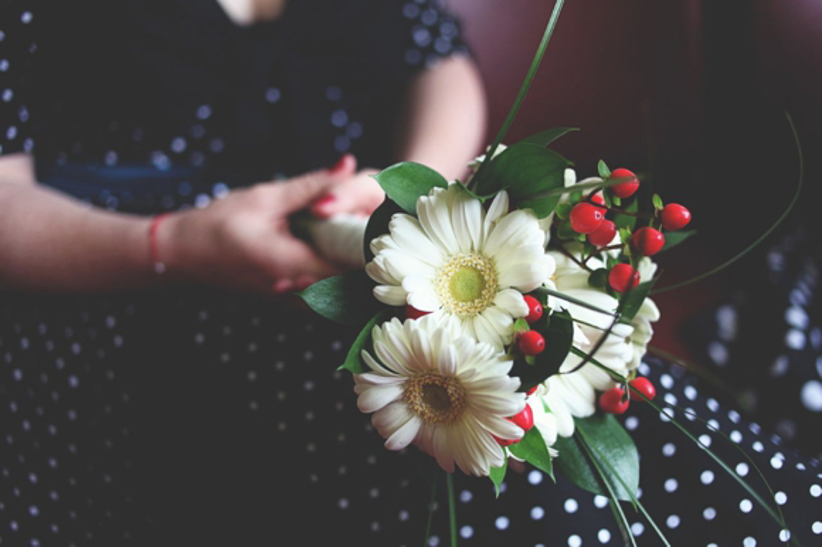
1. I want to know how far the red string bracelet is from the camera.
66.7cm.
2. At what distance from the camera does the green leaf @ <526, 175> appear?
42.4cm.
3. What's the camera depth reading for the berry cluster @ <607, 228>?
42.1cm.
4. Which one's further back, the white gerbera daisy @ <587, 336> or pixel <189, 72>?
Pixel <189, 72>.
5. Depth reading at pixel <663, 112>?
96.9cm.
